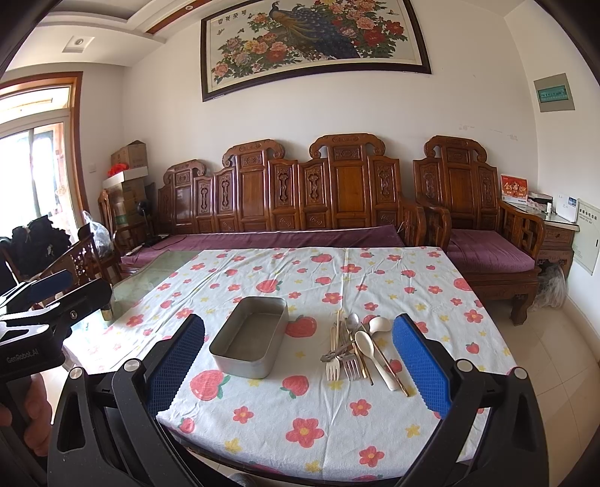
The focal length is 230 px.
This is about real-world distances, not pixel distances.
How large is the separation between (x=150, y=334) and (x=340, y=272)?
0.62 meters

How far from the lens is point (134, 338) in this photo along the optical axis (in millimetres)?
494

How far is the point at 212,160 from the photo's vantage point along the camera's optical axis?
5.679ft

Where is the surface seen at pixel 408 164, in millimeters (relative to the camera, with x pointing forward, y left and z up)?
(1394, -765, 613)

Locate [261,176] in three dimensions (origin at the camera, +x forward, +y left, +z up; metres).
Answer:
(1.622, 0.274, 0.560)

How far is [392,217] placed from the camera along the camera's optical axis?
1.44 m

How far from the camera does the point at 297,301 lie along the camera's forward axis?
2.059 ft

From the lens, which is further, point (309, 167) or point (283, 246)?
point (309, 167)

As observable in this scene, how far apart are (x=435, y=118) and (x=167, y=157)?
229.0cm

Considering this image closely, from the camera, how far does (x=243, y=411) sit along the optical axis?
1.052 ft

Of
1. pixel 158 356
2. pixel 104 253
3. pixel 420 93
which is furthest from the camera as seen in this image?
pixel 104 253

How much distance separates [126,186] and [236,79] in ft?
4.41

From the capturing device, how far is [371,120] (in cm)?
135.2

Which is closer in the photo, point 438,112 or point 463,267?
point 463,267

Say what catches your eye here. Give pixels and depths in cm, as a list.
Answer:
- tin (249, 333): 51.3 cm

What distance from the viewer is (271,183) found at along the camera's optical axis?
1.61m

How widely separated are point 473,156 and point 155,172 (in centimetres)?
277.8

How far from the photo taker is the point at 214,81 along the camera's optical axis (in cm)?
143.6
